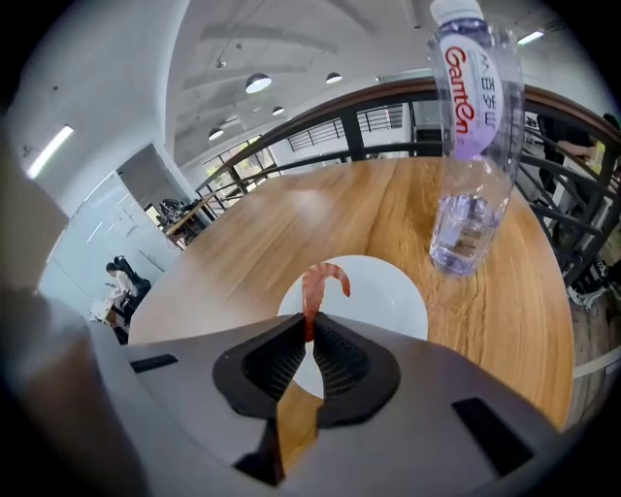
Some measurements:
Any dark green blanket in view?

No.

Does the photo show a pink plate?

No.

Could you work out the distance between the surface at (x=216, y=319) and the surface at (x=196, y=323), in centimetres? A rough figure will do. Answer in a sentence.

I'd say 6 cm.

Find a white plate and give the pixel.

(x=393, y=303)

